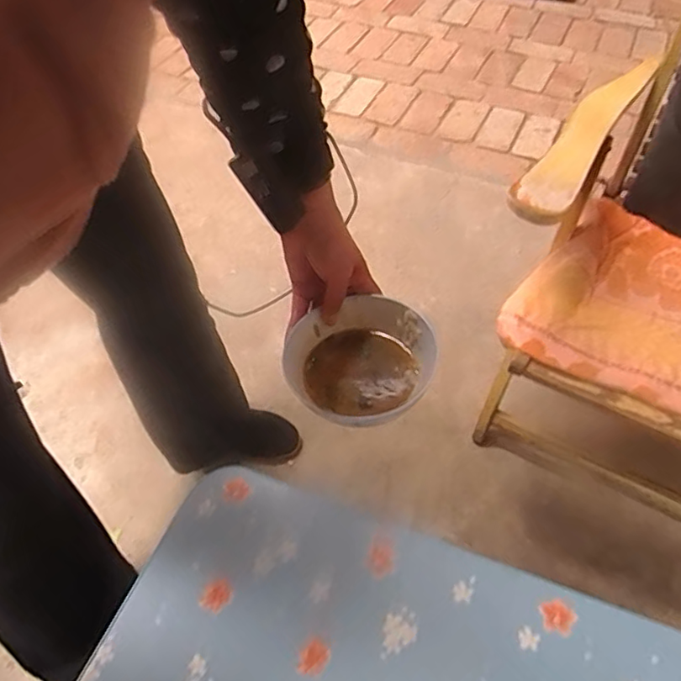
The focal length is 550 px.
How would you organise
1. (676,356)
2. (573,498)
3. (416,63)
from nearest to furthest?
(676,356)
(573,498)
(416,63)

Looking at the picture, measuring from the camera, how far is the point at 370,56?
2.083m

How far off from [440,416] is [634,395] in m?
0.465

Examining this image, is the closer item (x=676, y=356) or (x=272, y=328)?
(x=676, y=356)

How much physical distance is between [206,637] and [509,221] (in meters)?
1.260

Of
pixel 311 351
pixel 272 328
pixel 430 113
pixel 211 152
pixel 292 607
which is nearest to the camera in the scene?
pixel 292 607

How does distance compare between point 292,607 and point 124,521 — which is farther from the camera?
point 124,521

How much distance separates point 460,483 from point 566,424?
12.74 inches

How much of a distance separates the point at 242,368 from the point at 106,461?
333 mm

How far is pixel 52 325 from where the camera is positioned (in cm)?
128.5

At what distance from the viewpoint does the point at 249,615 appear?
0.488m

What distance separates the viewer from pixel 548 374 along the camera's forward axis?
0.793 metres

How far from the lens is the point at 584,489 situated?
3.339 feet

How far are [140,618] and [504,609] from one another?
1.062 ft

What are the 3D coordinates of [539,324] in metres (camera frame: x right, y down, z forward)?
(0.300, -0.023, 0.822)

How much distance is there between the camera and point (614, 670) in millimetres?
441

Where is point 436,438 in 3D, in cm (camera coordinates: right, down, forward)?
(19.9, 20.2, 112.4)

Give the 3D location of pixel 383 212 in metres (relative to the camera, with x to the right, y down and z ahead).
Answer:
(0.125, -0.366, 1.584)

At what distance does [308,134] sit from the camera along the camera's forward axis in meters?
0.473

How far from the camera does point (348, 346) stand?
57.1 centimetres

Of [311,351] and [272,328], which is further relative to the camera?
[272,328]

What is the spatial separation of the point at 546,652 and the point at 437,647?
3.61 inches

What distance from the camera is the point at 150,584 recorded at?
510 mm
